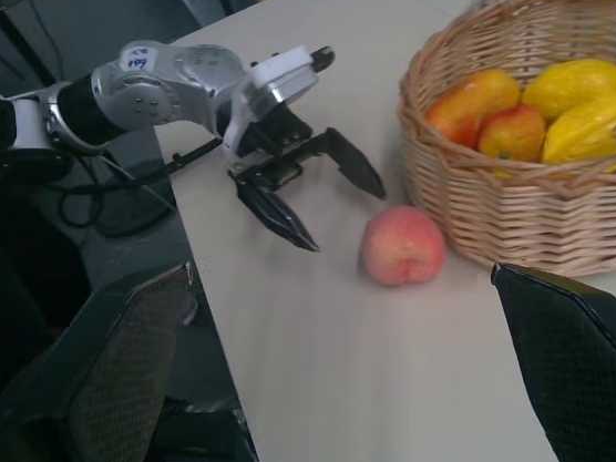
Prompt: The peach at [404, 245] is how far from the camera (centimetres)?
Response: 30.0 centimetres

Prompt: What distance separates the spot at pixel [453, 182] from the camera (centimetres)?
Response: 27.2 centimetres

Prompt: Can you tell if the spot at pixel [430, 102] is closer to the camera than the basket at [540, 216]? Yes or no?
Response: no

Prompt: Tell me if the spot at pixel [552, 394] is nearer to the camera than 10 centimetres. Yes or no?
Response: yes

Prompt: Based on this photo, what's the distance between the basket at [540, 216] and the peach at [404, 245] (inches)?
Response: 3.4 inches

